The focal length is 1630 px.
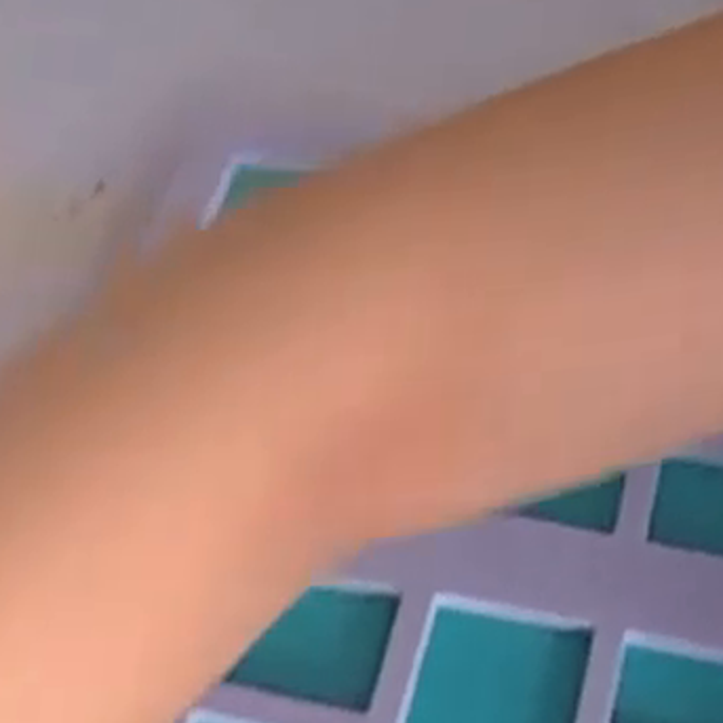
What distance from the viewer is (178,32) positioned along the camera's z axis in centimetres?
82.4

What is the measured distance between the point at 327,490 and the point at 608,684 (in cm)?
26.9

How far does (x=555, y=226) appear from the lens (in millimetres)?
278

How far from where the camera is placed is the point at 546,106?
28.5 cm

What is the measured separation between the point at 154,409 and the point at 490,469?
2.38 inches

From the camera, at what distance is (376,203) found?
28.7cm

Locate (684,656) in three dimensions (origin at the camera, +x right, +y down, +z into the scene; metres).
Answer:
(0.106, 0.096, 0.538)

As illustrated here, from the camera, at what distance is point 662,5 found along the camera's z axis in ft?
2.491

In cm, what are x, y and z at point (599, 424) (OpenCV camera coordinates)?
(4.2, 1.1, 29.0)

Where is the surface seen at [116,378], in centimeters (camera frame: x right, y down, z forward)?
(-4.1, 0.3, 28.1)

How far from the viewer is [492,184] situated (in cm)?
28.2

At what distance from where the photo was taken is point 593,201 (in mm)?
279

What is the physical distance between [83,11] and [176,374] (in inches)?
23.44

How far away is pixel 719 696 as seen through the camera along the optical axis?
0.531 meters

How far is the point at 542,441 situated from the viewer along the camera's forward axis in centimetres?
29.2
